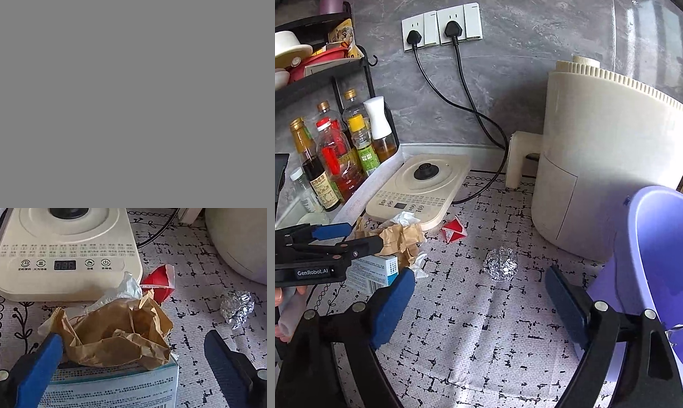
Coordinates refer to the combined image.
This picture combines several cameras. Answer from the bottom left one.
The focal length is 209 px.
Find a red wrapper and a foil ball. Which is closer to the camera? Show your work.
Red wrapper: pixel (161, 283), depth ≈ 25.3 cm
Foil ball: pixel (237, 306), depth ≈ 21.9 cm
Comparison: 21.9 < 25.3
Answer: foil ball
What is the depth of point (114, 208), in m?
0.297
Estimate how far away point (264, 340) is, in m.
0.241
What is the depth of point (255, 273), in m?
0.283
